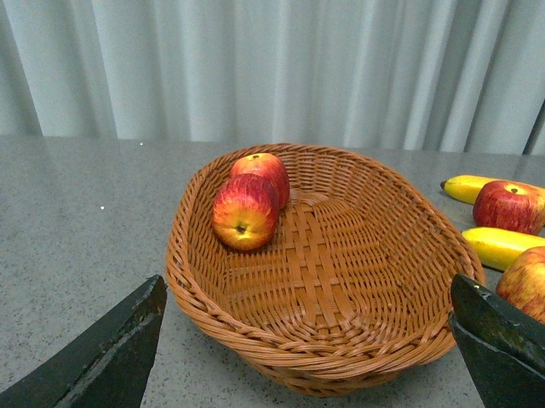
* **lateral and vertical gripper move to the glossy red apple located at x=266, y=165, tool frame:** left by 0.015 meters, down by 0.073 meters
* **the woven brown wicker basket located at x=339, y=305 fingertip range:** 0.192 meters
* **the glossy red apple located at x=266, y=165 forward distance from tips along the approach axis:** 0.264 meters
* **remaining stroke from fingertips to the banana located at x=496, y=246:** 0.194 meters
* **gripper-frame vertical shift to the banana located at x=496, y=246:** down by 0.130 meters
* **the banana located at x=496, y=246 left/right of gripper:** right
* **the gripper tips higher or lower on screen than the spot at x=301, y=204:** lower
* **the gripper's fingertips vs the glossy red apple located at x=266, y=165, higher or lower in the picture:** lower
